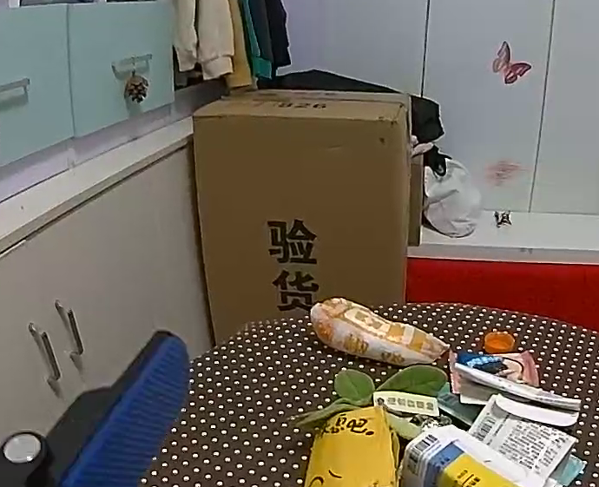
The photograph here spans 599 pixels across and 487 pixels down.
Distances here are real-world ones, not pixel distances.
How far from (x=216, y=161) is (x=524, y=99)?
103.4 centimetres

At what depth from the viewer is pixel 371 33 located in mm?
1592

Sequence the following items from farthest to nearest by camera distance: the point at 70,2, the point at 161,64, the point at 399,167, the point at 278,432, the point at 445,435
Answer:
the point at 161,64 → the point at 399,167 → the point at 70,2 → the point at 278,432 → the point at 445,435

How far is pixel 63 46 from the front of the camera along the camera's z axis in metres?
0.828

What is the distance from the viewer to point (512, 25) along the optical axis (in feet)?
4.819

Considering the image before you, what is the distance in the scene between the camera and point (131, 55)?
1022 millimetres

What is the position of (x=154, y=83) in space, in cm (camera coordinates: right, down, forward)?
(-33.2, -34.0, 111.6)

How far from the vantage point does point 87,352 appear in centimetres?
84.7

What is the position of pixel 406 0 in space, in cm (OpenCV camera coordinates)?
(31.8, -76.0, 152.5)

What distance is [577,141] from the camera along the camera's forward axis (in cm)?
155.4

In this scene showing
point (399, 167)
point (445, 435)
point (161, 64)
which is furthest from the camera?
point (161, 64)

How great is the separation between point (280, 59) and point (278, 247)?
54.4 centimetres

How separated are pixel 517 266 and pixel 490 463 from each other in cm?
123.6

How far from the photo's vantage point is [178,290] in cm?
116.0

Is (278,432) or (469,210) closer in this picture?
(278,432)

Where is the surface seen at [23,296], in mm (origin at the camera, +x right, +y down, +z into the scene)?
(-401, 85, 696)

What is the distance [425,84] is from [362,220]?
74.7 cm

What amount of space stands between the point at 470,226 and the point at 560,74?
1.908 ft

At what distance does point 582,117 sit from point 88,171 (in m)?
1.461

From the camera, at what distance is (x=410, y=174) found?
1.303 m

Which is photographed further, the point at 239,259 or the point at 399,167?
the point at 239,259

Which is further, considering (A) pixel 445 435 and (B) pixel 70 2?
(B) pixel 70 2

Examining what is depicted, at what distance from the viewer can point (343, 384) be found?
0.480 m
